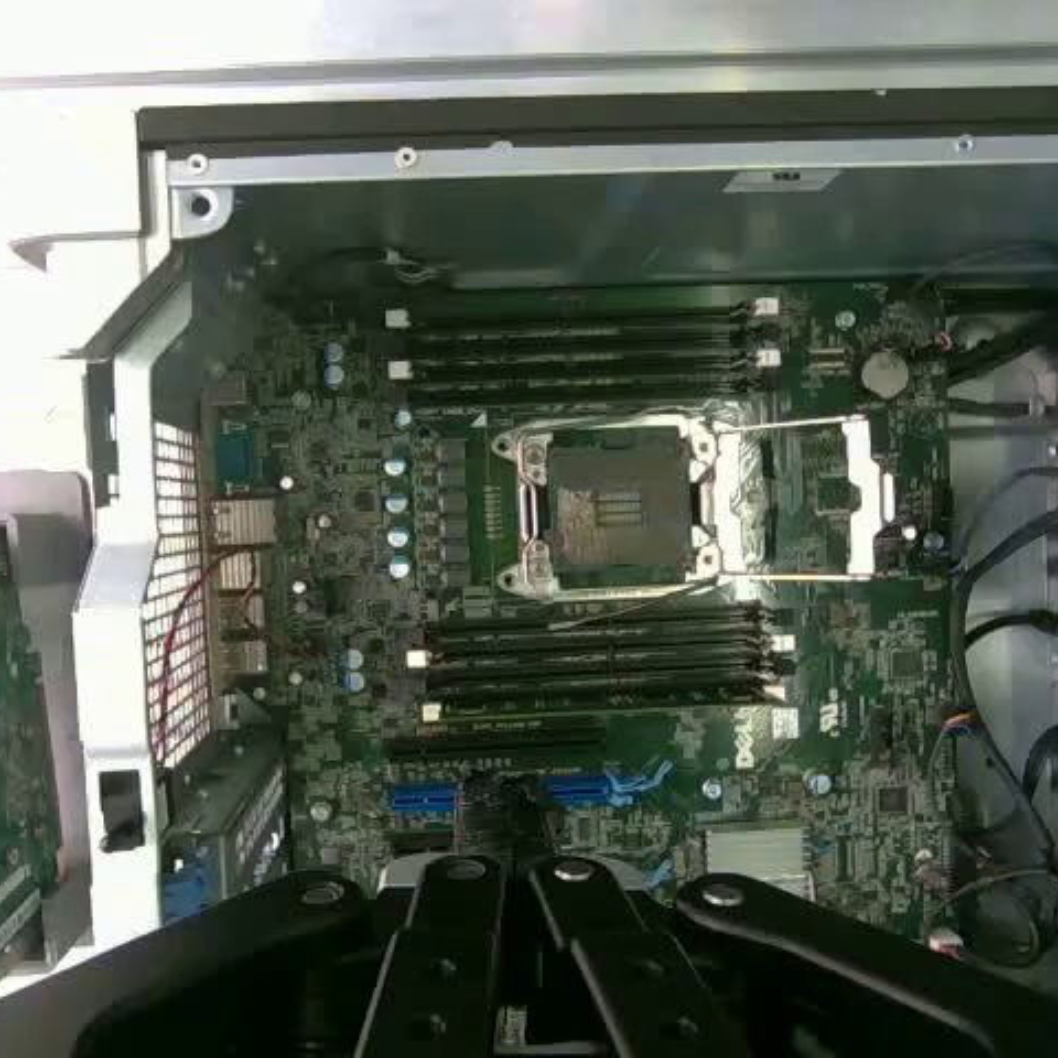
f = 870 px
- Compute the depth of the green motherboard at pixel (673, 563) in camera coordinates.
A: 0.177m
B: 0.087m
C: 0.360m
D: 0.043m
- C
